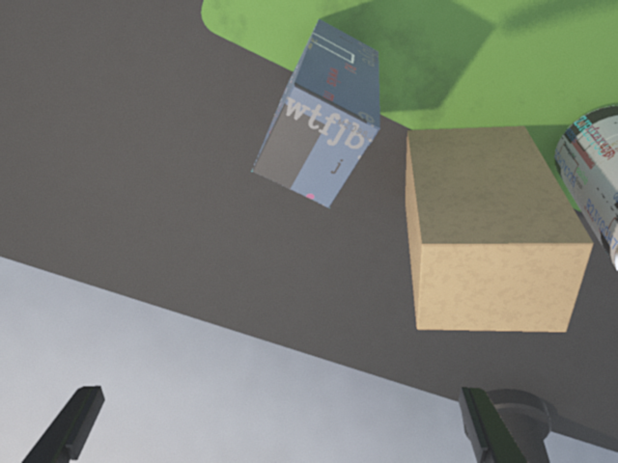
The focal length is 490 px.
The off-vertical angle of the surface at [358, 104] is 0 deg.
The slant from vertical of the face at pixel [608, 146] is 0 deg.
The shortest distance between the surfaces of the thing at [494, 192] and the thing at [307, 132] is 48 mm.
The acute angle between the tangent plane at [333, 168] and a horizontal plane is 0 deg.
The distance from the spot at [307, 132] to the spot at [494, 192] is 121 mm.
